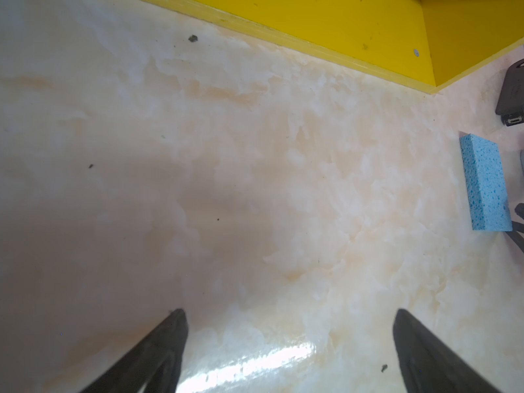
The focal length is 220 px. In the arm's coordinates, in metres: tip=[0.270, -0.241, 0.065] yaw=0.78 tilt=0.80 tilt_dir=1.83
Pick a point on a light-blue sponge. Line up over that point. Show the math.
Light-blue sponge: at (487, 194)
Spot straight below the gripper: (245, 296)
Gap right in the image ≈ 0.314 m
Gap up in the image ≈ 0.090 m
Image right, in the arm's axes = (cos(yaw), sin(yaw)) = (cos(0.78), sin(0.78)) = (0.711, 0.703)
Image up, in the arm's axes = (-sin(yaw), cos(yaw)) = (-0.703, 0.711)
Move = gap right · image right + gap up · image up = 0.314 · (0.711, 0.703) + 0.090 · (-0.703, 0.711) = (0.160, 0.285) m
Target = tip + move = (0.270, -0.241) + (0.160, 0.285) = (0.430, 0.044) m
Distance to move = √(0.160² + 0.285²) = 0.327 m
Lined up already (within 0.02 m)? 0.327 ≥ 0.02, so no
